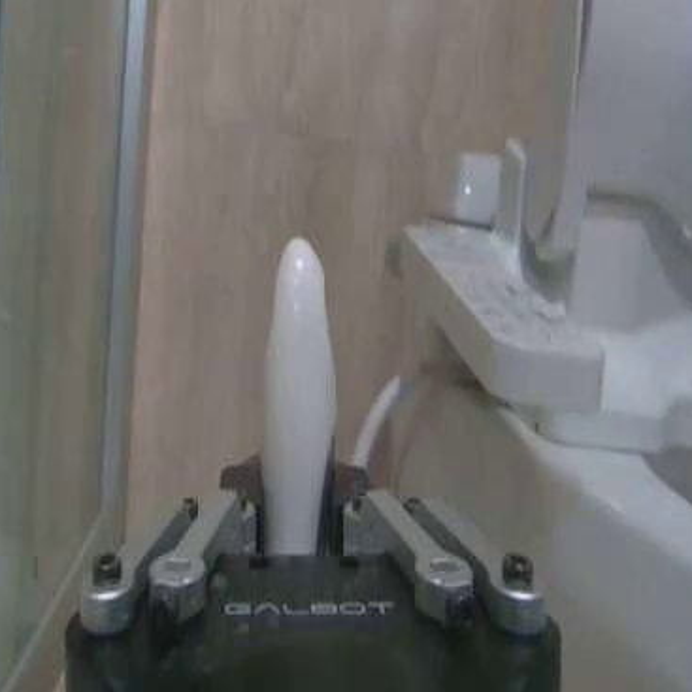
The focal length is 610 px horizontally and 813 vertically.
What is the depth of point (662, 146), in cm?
47.6
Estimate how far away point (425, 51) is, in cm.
81.8
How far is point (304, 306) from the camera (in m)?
0.189
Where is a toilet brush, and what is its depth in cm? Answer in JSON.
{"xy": [296, 379], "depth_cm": 18.4}
